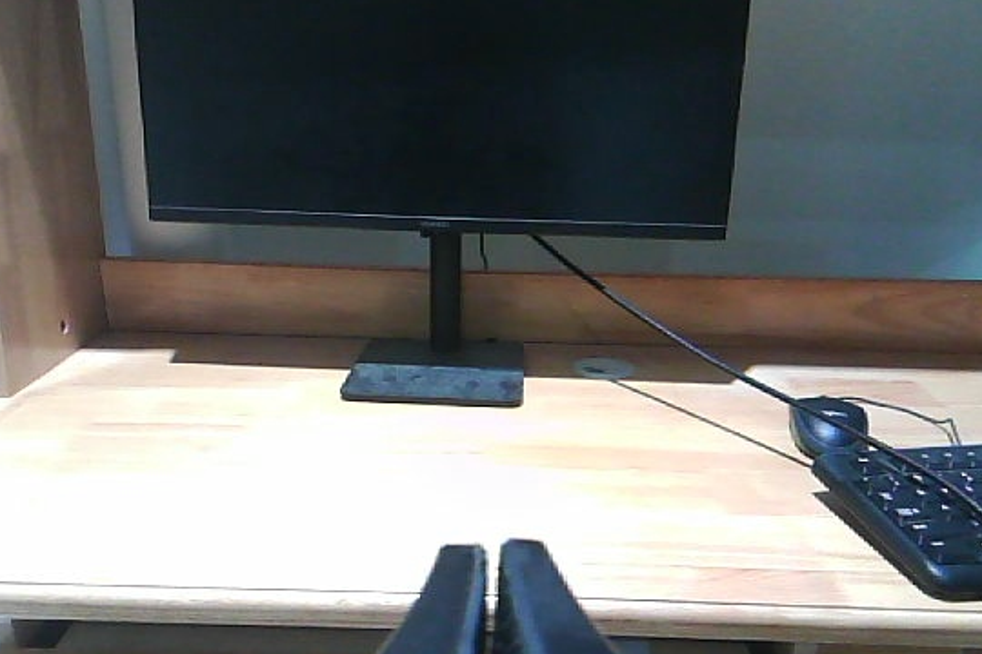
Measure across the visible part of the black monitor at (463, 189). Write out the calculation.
Real size ~ 52.5 cm
Opposite edges: (150, 189), (728, 189)
Size in the image = 728 - 150 = 578 px
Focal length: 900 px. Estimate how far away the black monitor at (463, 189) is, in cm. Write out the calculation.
Depth = focal length * real size / size in the image = 900 * 52.5 / 578 = 81.7 cm
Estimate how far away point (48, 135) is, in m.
0.858
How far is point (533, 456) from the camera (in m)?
0.728
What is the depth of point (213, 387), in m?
0.850
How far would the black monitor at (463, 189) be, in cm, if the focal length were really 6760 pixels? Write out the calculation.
Depth = focal length * real size / size in the image = 6760 * 52.5 / 578 = 614.0 cm
